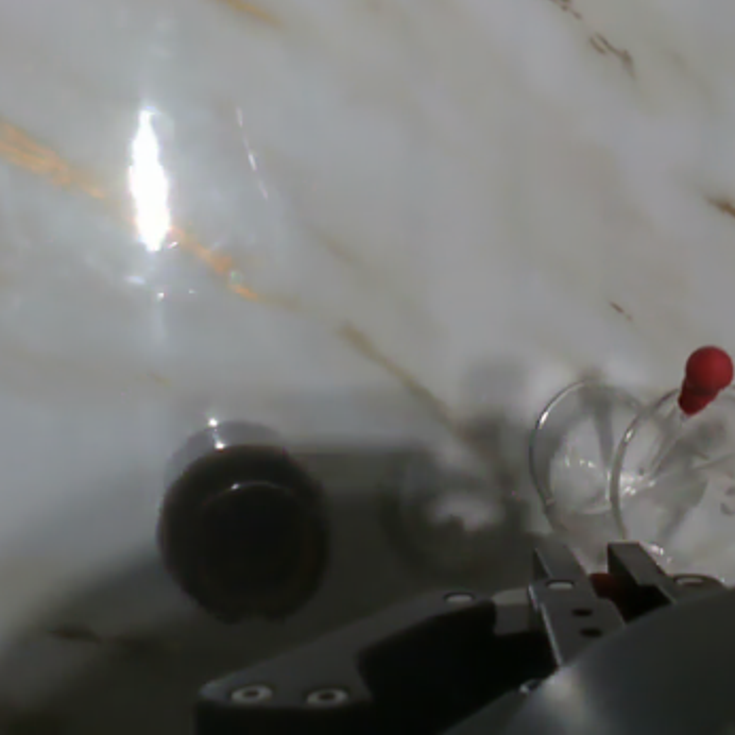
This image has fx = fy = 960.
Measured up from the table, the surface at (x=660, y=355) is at 0 inches.
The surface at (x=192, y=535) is 4 inches above the table.
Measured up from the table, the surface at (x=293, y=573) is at 4 inches.
